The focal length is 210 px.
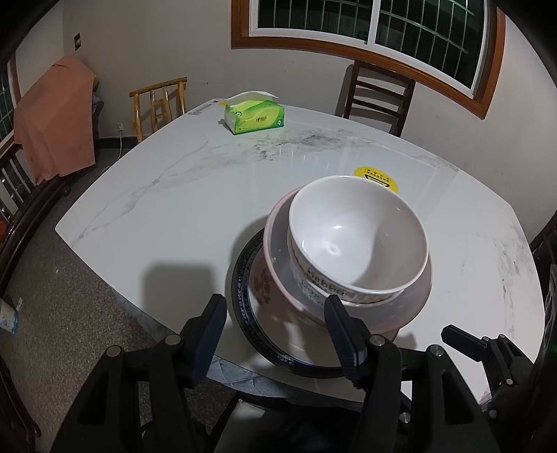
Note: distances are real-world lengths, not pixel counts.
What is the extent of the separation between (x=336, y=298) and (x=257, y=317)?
101mm

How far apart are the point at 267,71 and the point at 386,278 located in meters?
1.27

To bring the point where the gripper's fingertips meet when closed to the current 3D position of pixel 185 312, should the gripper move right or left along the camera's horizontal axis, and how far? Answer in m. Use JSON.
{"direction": "left", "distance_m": 0.103}

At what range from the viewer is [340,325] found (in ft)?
0.29

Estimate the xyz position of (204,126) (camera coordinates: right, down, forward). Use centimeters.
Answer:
(-19.1, -31.4, 50.5)

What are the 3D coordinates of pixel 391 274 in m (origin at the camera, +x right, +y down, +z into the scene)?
(0.102, 0.029, 0.164)

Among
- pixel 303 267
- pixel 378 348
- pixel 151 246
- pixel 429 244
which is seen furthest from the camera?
pixel 429 244

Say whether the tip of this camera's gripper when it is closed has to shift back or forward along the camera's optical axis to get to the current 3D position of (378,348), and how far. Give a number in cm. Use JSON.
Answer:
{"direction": "back", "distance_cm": 6.1}

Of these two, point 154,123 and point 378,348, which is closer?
point 378,348

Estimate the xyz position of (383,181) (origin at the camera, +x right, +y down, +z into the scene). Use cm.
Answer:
(22.6, -12.2, 38.8)

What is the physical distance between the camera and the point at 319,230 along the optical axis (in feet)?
0.66

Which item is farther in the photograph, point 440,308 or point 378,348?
point 440,308

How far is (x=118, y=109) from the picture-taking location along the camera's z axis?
1319 millimetres

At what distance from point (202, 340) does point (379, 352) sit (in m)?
0.07

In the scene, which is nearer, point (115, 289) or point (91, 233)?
point (115, 289)

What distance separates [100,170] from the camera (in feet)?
4.79

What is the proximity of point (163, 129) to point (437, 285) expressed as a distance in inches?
29.60

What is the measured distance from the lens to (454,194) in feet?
1.31

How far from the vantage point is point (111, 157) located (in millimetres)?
1589

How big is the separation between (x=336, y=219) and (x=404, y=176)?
1.114 feet

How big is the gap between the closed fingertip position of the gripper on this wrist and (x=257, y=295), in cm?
7.9

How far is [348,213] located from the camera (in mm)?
201

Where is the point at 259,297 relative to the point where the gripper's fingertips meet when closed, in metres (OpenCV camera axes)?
(-0.015, 0.021, 0.074)

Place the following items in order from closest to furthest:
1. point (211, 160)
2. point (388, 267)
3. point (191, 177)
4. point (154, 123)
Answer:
point (388, 267) < point (191, 177) < point (211, 160) < point (154, 123)

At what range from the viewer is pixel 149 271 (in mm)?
249

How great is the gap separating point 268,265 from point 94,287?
4.009ft

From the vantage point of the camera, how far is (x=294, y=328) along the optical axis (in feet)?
0.61
